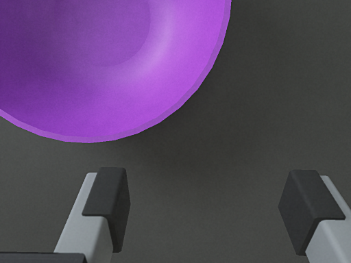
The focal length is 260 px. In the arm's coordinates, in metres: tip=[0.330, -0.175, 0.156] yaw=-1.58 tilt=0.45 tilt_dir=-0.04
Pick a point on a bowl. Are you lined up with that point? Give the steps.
Bowl: at (103, 63)
Spot straight below the gripper: (191, 144)
Error right in the image ≈ -0.056 m
Error up in the image ≈ 0.052 m
Image right, in the arm's axes = (cos(yaw), sin(yaw)) = (cos(-1.58), sin(-1.58)) = (-0.009, -1.000)
Image up, in the arm's axes = (-sin(yaw), cos(yaw)) = (1.000, -0.009)
Move = error right × image right + error up × image up = -0.056 × (-0.009, -1.000) + 0.052 × (1.000, -0.009) = (0.053, 0.056) m
Target = tip + move = (0.330, -0.175) + (0.053, 0.056) = (0.383, -0.119) m
Distance to move = √(0.053² + 0.056²) = 0.077 m
Lined up (within 0.02 m)? 0.077 ≥ 0.02, so no
